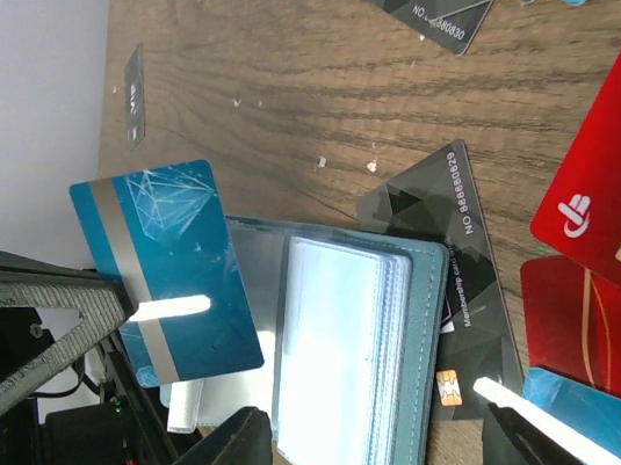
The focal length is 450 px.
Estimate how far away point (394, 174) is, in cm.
16.4
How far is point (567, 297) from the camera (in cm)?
11.6
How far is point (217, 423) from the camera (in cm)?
20.5
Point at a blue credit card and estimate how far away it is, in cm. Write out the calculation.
Location: (153, 223)
Edge pixels: (138, 171), (195, 378)
Apparent size = √((195 - 138)² + (378 - 171)²) = 215 px
Physical size ≈ 8.1 cm
Distance = focal length · physical size / apparent size = 450 · 8.1 / 215 = 17.0 cm
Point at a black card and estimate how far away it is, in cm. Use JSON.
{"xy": [430, 203], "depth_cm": 15.0}
